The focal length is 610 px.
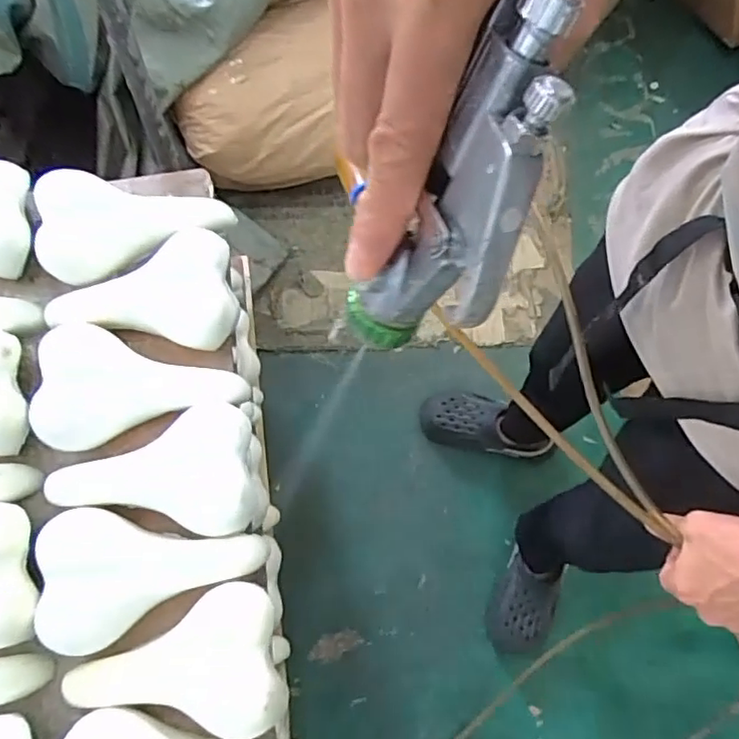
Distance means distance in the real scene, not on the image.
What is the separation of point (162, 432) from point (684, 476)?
0.603 metres

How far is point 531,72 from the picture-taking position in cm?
16.7

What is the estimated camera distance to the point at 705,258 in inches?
16.38

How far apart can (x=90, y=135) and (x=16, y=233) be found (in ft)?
2.954

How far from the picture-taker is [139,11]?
4.160 ft

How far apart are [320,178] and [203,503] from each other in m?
0.956

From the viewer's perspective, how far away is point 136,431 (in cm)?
80.8

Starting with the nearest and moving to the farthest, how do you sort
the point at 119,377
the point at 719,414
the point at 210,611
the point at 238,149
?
1. the point at 719,414
2. the point at 210,611
3. the point at 119,377
4. the point at 238,149

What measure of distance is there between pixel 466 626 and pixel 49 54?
4.715 feet

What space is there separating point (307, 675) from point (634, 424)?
903 mm

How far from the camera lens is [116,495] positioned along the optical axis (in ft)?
2.487

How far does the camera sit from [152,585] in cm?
70.9

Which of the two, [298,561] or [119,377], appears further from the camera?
[298,561]

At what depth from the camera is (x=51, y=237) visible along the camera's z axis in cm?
85.0

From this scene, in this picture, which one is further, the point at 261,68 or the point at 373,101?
the point at 261,68

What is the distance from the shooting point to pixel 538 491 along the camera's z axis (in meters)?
1.275

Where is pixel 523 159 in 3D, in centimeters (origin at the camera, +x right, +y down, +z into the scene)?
(4.3, -5.8, 16.8)

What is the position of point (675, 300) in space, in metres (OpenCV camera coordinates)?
(0.232, -0.052, 0.459)

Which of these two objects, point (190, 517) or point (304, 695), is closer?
point (190, 517)

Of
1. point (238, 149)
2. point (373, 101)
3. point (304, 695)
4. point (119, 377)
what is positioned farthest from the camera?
point (238, 149)

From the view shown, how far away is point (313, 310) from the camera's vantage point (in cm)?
142.5

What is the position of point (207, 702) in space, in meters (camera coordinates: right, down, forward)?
(-0.182, 0.373, 0.681)

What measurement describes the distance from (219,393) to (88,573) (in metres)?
0.260
